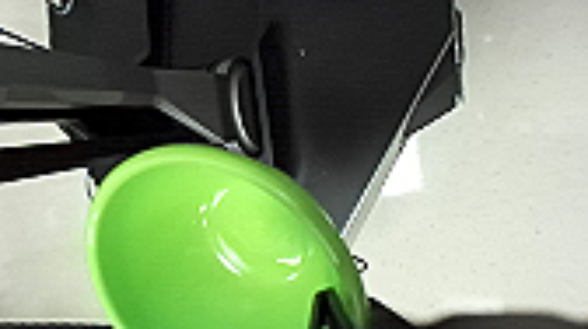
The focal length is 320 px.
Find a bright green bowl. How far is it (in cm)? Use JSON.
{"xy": [211, 246], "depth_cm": 17.3}
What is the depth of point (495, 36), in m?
0.600
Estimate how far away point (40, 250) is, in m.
1.217
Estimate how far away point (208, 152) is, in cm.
13.9
